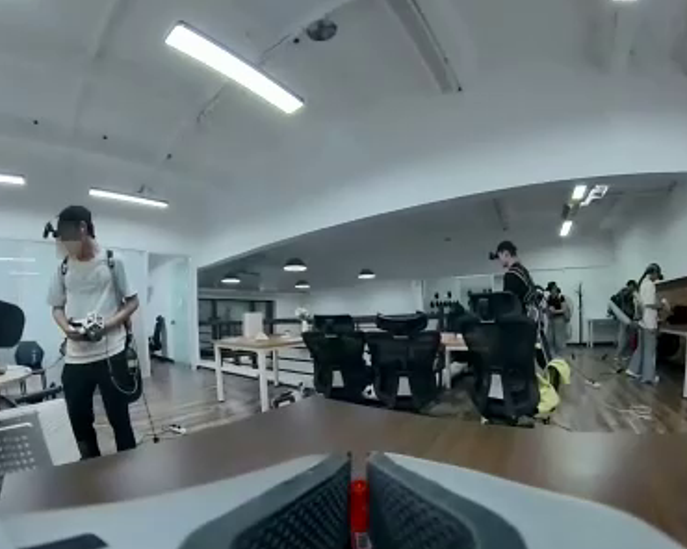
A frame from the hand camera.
[request] How far away does the surface at <587, 423> sit from the point where this was shot (m)?
[reply] The camera is 1.72 m from the surface at <587, 423>.
[request] Check if the surface at <266, 227> is closer to camera than the surface at <576, 405>.
[reply] no
[request] What is the distance between the camera and the surface at <450, 78> (m)?
[reply] It's 2.61 m away.
[request] At what distance from the camera does the surface at <435, 334> appear (m)?
[reply] Close to 1.74 m.
[request] If I'm looking through this camera, how far away is the surface at <145, 355> (m)?
[reply] It's about 4.56 m away.
[request] The surface at <450, 78> and the surface at <435, 334>: distance (m)?
[reply] My estimate is 2.69 m.
[request] Depth reading at the surface at <487, 277> (m)?
[reply] Its depth is about 4.54 m.
